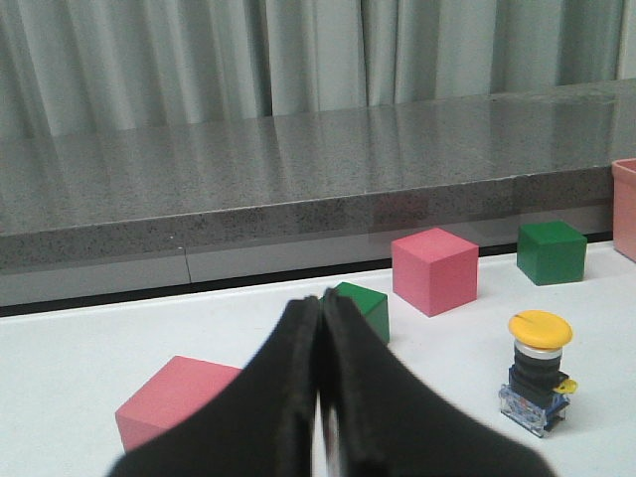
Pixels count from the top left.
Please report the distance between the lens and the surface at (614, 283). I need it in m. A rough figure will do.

0.50 m

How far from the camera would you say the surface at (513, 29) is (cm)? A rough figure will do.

115 cm

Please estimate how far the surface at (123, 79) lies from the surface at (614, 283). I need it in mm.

987 mm

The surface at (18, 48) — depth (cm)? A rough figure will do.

106 cm

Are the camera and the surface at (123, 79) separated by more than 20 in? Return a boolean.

true

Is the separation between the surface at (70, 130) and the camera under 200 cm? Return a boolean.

true

